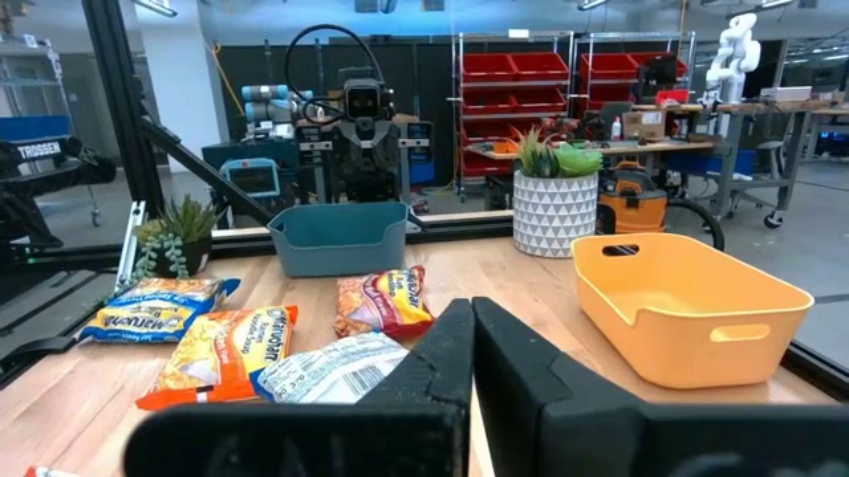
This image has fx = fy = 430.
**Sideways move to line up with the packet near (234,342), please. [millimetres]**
190 mm to the left

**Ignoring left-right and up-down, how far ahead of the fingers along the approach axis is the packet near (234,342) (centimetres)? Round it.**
Around 24 cm

